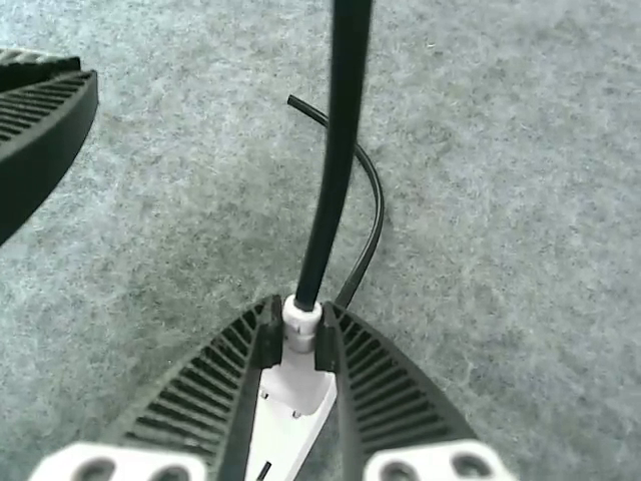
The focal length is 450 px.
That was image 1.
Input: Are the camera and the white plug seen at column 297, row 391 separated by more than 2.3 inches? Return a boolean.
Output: True
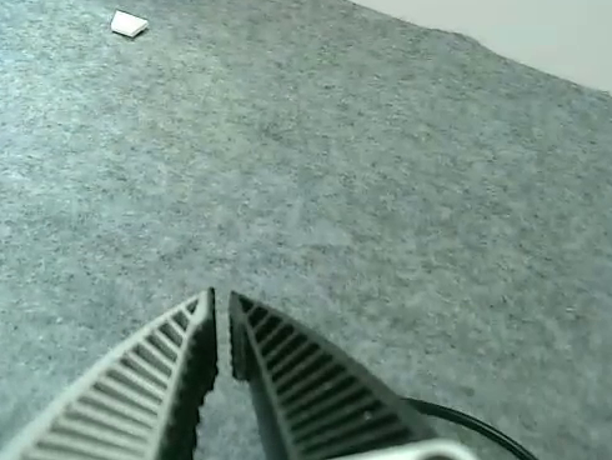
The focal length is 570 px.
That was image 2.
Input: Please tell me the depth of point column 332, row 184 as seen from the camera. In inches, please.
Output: 10.9 inches.
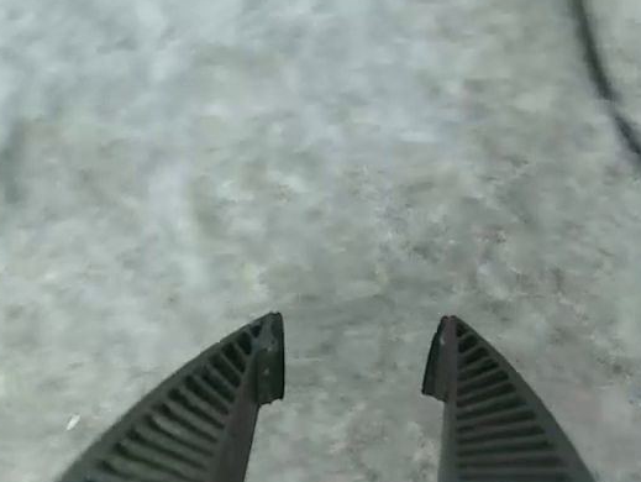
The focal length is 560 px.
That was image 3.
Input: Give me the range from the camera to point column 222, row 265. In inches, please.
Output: 5.9 inches.
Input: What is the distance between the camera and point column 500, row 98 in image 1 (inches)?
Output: 9.1 inches.
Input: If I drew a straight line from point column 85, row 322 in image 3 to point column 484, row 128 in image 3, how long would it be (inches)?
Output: 4.7 inches.
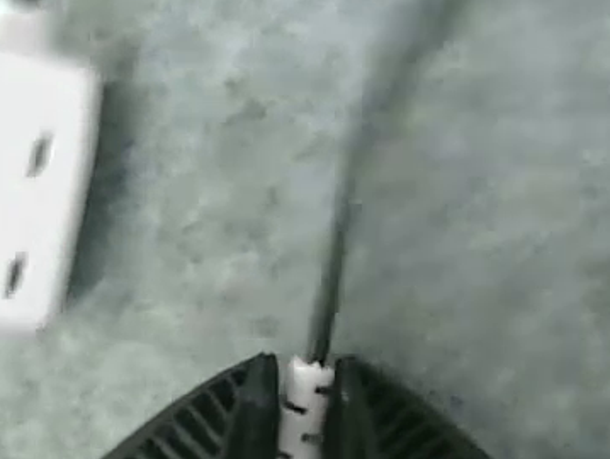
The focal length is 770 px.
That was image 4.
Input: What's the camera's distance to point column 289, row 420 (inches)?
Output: 5.0 inches.
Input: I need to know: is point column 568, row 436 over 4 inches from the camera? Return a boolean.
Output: True
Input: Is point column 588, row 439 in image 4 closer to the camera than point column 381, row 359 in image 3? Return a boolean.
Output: True
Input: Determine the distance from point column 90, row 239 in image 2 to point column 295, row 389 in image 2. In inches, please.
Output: 6.3 inches.
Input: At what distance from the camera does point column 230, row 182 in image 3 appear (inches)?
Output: 5.9 inches.
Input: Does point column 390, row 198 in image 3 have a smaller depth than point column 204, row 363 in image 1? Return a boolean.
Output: False
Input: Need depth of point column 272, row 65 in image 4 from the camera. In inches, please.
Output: 6.5 inches.
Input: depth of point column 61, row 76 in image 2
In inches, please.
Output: 11.1 inches.
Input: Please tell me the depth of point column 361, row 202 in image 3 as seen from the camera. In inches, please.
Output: 6.0 inches.
